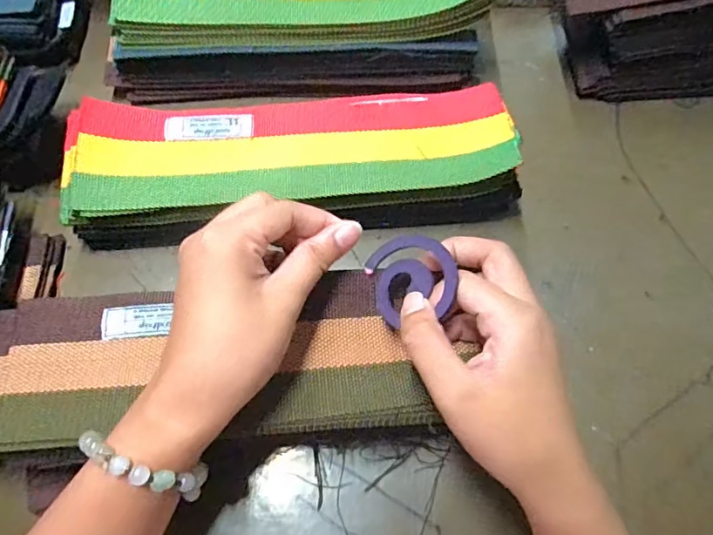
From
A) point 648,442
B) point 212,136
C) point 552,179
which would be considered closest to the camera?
point 648,442

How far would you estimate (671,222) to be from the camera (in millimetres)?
380

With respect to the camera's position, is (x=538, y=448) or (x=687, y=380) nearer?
(x=538, y=448)

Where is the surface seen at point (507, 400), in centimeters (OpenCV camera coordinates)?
(6.6, 5.8, 22.0)

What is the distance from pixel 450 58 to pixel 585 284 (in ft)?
0.67

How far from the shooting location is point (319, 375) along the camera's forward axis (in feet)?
0.87

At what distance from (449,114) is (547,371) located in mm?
208

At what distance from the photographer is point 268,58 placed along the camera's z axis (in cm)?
39.6

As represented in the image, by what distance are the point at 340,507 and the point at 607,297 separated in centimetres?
23.0

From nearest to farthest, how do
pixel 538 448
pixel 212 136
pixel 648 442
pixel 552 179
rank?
1. pixel 538 448
2. pixel 648 442
3. pixel 212 136
4. pixel 552 179

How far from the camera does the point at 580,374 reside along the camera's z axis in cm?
33.3

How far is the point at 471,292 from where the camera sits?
0.25 metres

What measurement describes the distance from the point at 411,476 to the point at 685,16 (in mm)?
384

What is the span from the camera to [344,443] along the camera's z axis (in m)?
0.31

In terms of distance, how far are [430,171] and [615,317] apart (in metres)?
0.17

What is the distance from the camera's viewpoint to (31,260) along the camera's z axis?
13.76 inches

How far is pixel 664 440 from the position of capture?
0.31 meters

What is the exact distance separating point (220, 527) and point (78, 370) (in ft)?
0.40

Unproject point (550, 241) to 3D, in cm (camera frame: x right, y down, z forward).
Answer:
(14.3, -1.9, 37.1)

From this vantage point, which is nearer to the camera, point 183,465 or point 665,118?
point 183,465

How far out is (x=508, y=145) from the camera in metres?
0.33

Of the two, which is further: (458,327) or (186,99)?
(186,99)

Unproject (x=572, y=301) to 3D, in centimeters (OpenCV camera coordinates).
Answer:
(15.2, 2.4, 35.3)
